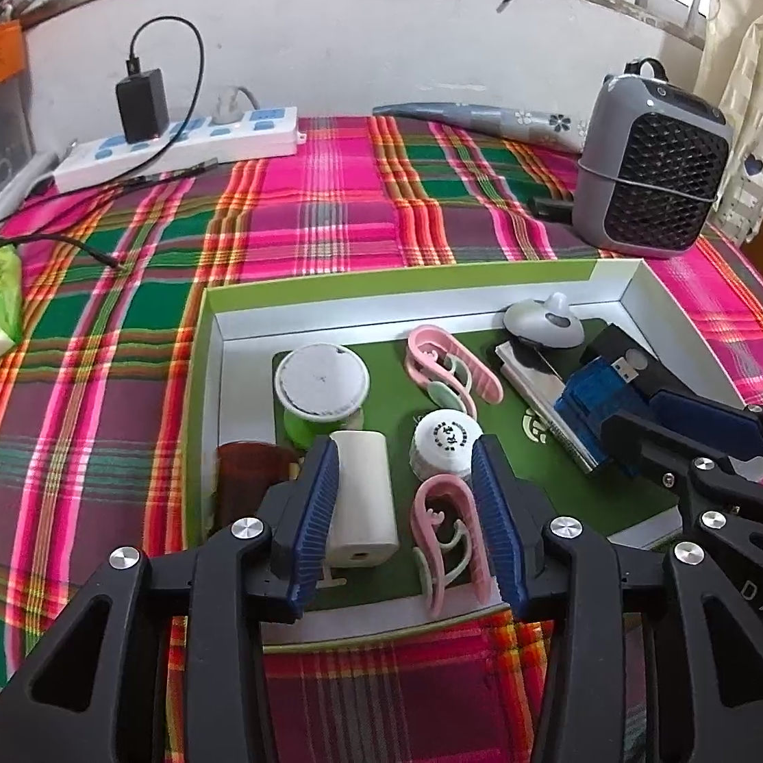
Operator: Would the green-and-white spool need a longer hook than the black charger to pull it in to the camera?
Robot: no
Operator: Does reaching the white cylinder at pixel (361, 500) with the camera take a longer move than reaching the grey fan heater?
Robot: no
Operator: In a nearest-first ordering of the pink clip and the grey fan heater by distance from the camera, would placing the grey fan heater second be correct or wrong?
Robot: correct
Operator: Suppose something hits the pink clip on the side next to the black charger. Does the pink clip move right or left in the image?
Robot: right
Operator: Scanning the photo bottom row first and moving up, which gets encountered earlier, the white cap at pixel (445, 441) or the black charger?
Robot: the white cap
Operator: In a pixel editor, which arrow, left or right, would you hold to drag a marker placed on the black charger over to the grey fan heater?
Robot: right
